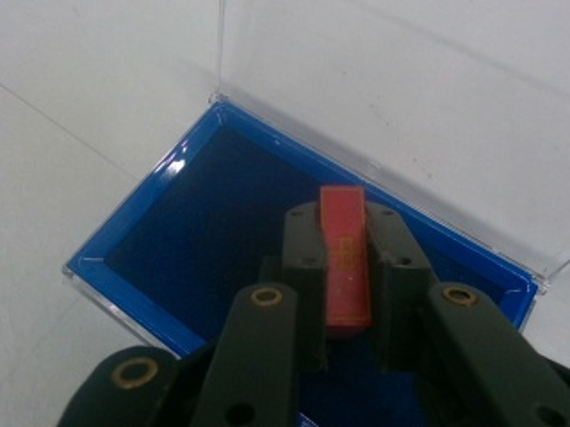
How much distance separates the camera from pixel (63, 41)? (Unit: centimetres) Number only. 19.4
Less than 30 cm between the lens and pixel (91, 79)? yes
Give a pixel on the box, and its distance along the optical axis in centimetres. (196, 221), 13.6 cm
